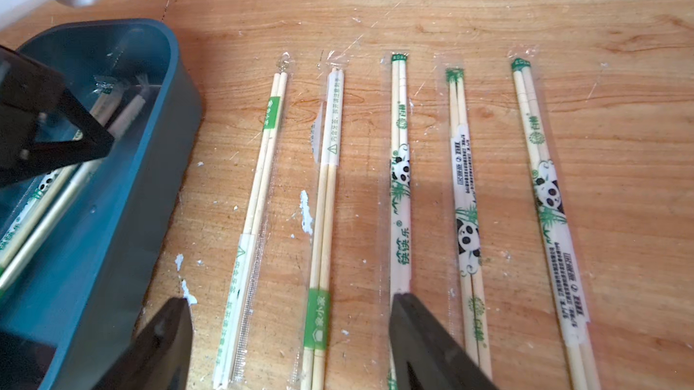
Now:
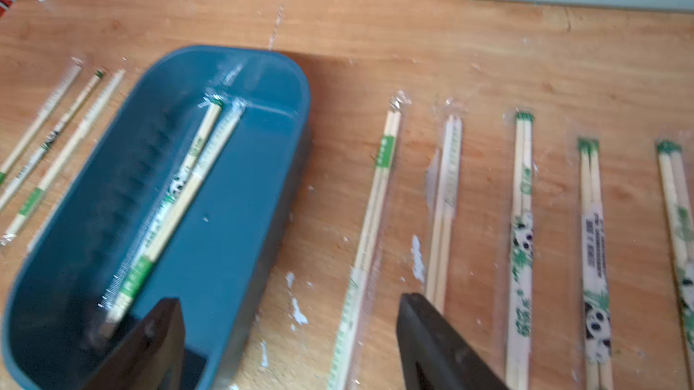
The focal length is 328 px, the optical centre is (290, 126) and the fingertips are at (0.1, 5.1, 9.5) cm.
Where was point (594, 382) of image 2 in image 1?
[467, 293]
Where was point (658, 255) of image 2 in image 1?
[516, 163]
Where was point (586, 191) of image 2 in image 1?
[454, 116]
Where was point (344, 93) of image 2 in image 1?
[233, 64]
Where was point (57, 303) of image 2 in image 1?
out of view
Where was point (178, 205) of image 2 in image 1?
[43, 200]
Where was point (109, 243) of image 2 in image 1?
out of view
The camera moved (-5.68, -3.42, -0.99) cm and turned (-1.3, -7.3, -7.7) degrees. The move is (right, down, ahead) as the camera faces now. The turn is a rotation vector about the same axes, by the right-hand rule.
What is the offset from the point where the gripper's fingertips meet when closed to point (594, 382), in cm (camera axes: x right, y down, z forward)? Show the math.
Match in image 1: (467, 293)
Lens distortion: small
With the camera's turn undone = (467, 293) rotated by (1.3, 7.3, 7.7) degrees = (496, 323)
Shift in x = 496 − 594 = -98 px
Pixels from centre = 496 − 290 = 206 px
Depth = (focal length × move right − pixels from centre × move ahead) ÷ shift = (328 × (-5.68) − 206 × (-0.99)) ÷ (-98) = (-1863.04 − (-203.94)) ÷ (-98) = -1659.1 ÷ (-98) = 16.9 cm
Right of the camera ≈ 15.7 cm
Down from the camera ≈ 12.4 cm
Offset = (right, down, depth) − fingertips = (15.7, 12.4, 16.9) − (0.1, 5.1, 9.5) = (15.6, 7.3, 7.4) cm
Is that point where the fingertips would close? no
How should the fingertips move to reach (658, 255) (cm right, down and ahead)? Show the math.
Match in image 1: (516, 163)
Lens distortion: small
With the camera's turn undone = (516, 163) rotated by (1.3, 7.3, 7.7) degrees = (575, 195)
Shift in x = 575 − 658 = -83 px
Pixels from centre = 575 − 290 = 285 px
Depth = (focal length × move right − pixels from centre × move ahead) ÷ shift = (328 × (-5.68) − 285 × (-0.99)) ÷ (-83) = (-1863.04 − (-282.15)) ÷ (-83) = -1580.89 ÷ (-83) = 19.0 cm
Right of the camera ≈ 21.4 cm
Down from the camera ≈ 7.1 cm
Offset = (right, down, depth) − fingertips = (21.4, 7.1, 19.0) − (0.1, 5.1, 9.5) = (21.3, 2.0, 9.5) cm
Is that point where the fingertips would close? no
